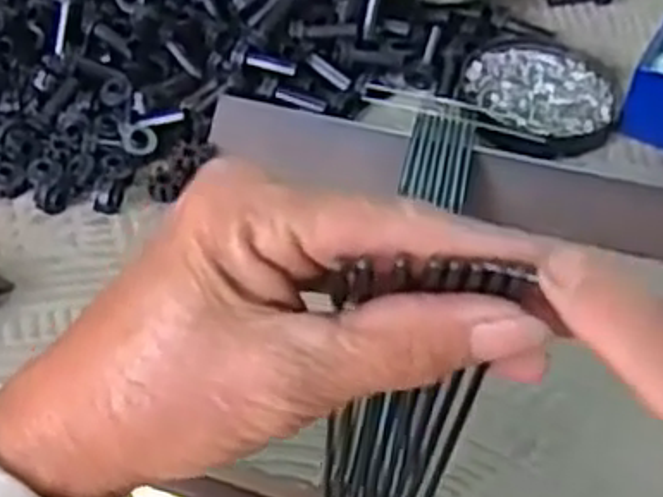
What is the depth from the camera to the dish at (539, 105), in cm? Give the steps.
Opposite edges: (461, 96), (619, 96)
Real size parallel to the image plane ≈ 8.8 cm
Size in pixels = 619 − 461 = 158 px
Focal length ≈ 1040 px
Depth = focal length × real size / size in pixels = 1040 × 8.8 / 158 = 57.9 cm
